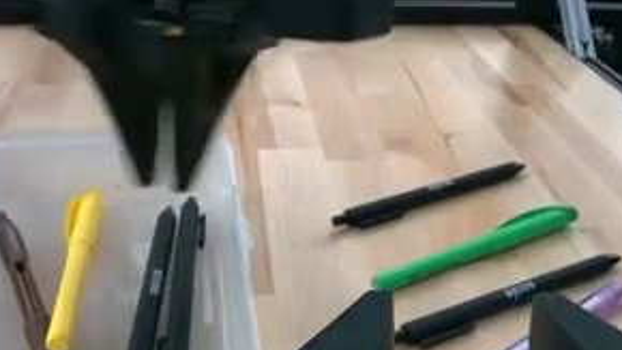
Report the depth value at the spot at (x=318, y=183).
45.1cm
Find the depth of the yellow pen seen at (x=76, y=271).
33.5cm
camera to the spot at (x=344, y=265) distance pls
37.4cm
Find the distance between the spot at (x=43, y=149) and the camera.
40.2cm
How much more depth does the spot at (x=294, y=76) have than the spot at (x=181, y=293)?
28.4cm
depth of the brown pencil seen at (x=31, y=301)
33.3cm
